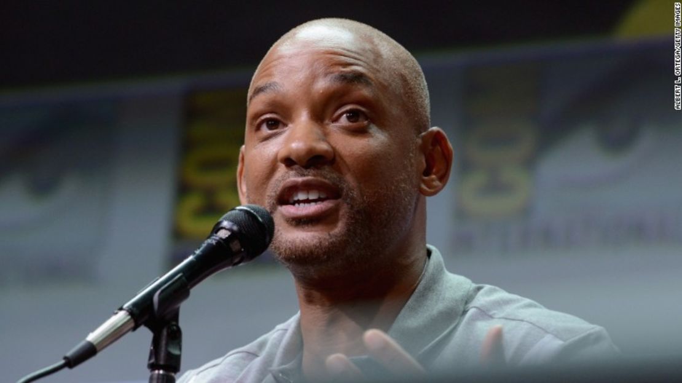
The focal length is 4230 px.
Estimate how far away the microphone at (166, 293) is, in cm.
313.7
